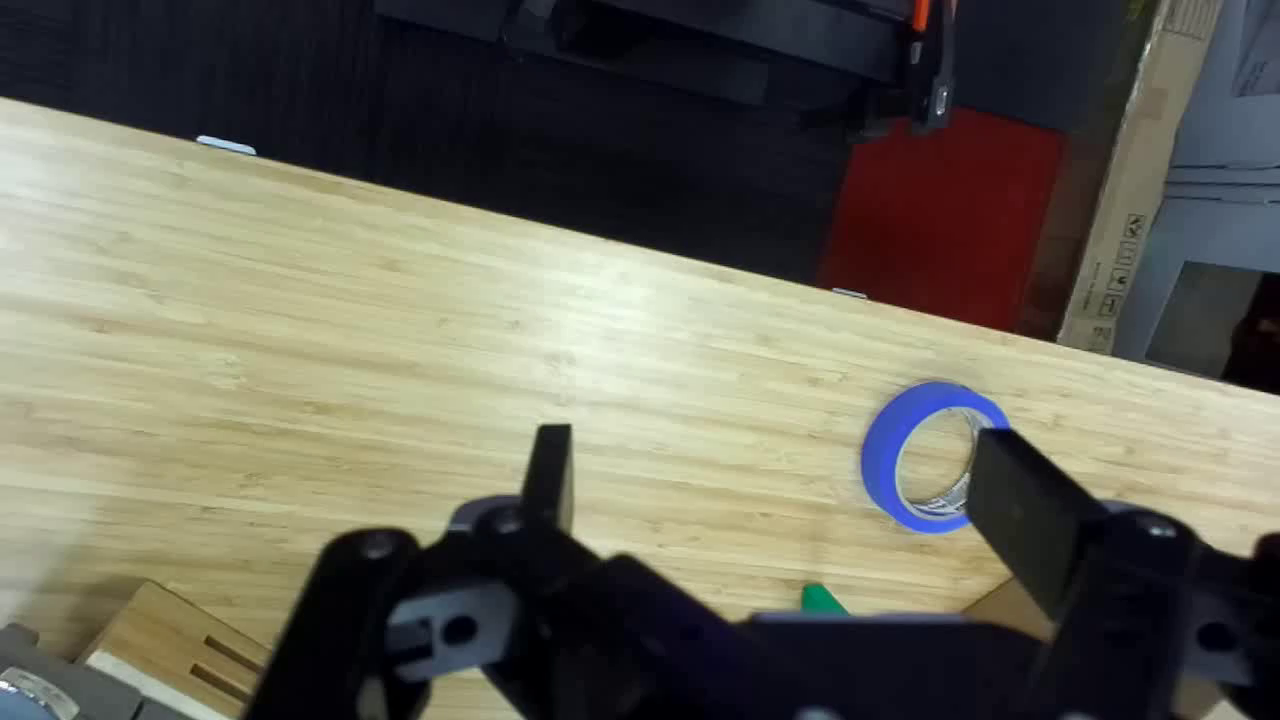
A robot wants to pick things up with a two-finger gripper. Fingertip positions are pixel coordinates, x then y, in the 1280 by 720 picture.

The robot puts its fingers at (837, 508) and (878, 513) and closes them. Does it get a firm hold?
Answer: No

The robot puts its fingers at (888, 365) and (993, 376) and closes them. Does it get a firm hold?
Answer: No

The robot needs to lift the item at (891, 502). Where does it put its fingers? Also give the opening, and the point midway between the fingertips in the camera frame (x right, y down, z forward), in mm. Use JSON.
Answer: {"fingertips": [[845, 444], [908, 455]], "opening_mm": 51, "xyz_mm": [164, 60, 508]}

